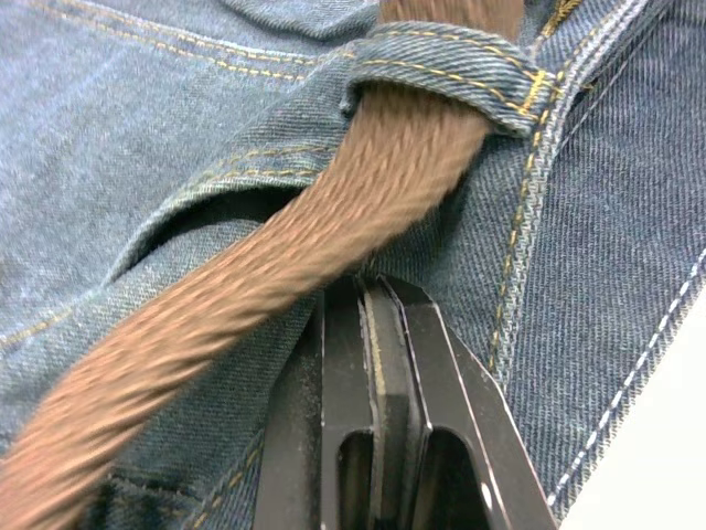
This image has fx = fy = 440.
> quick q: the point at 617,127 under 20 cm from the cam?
Yes
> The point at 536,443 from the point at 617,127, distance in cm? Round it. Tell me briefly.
Looks like 7 cm.
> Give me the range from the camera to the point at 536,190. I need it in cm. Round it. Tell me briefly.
About 8 cm from the camera.
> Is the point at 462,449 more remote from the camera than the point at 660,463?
No
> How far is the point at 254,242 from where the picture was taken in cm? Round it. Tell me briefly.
I'd estimate 7 cm.
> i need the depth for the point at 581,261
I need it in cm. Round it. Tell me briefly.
Depth: 9 cm.
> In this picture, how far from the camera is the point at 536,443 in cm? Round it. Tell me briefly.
Maybe 8 cm.
